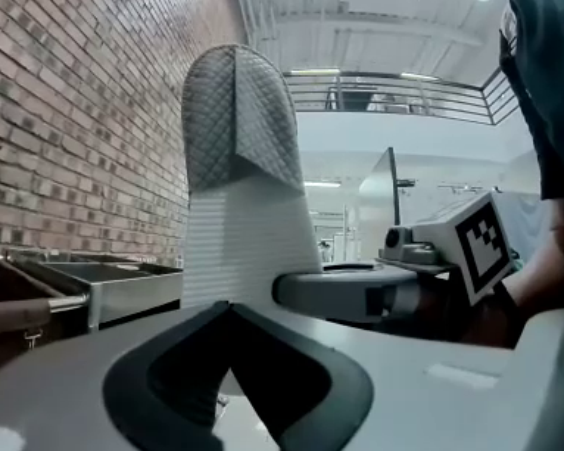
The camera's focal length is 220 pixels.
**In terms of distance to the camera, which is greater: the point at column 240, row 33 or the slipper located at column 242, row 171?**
point at column 240, row 33

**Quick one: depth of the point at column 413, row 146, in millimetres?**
2947

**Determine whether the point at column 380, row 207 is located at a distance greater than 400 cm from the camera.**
nope

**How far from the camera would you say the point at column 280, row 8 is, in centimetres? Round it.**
325

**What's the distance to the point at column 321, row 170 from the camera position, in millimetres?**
3793

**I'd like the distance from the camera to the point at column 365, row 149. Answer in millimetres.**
2947

